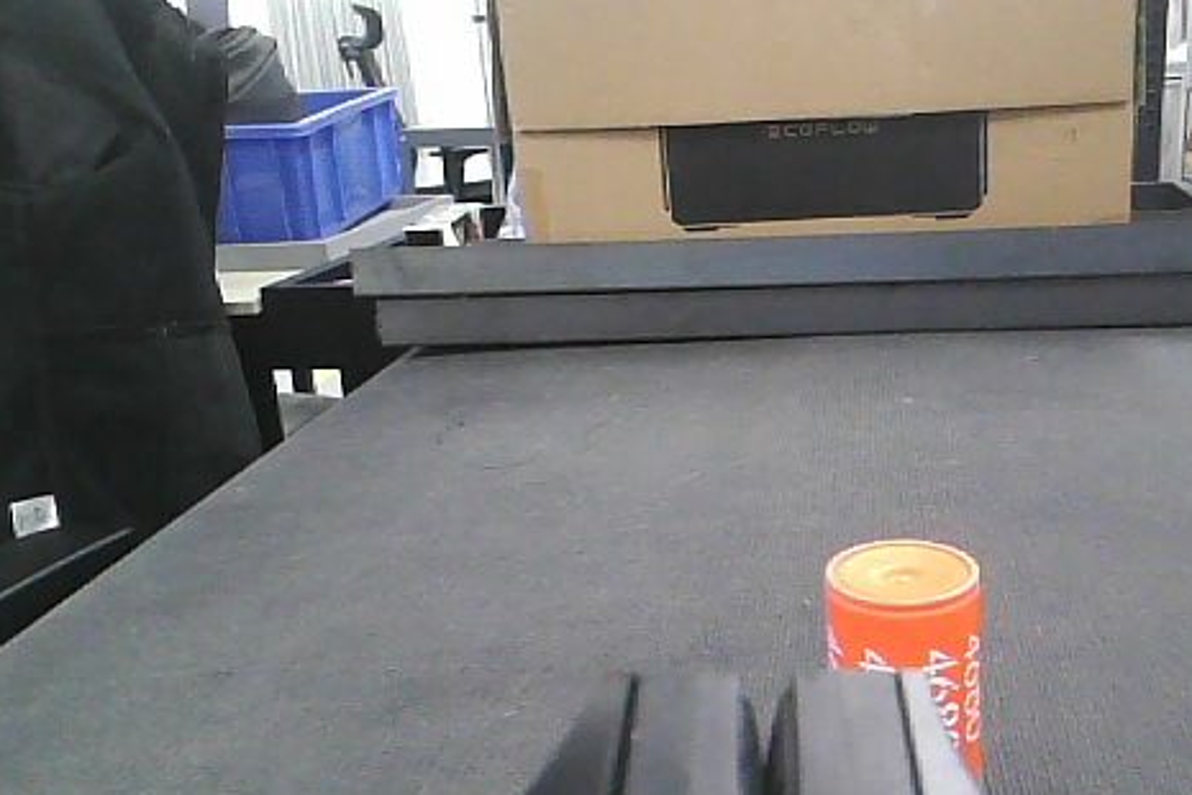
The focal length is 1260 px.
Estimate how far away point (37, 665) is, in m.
0.543
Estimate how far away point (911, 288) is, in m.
0.902
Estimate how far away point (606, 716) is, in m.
0.100
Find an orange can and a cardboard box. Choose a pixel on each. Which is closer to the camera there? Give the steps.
Orange can: at (906, 598), depth: about 43.6 cm
Cardboard box: at (836, 80), depth: about 94.2 cm
Depths: 43.6 < 94.2
Answer: orange can
